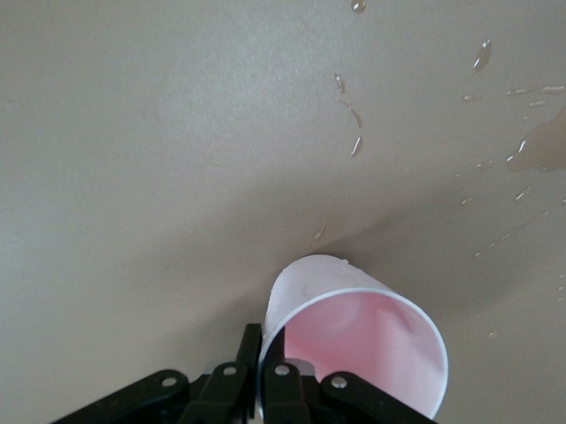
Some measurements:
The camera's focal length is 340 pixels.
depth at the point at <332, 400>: 4 inches
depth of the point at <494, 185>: 8 inches
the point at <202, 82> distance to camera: 8 inches
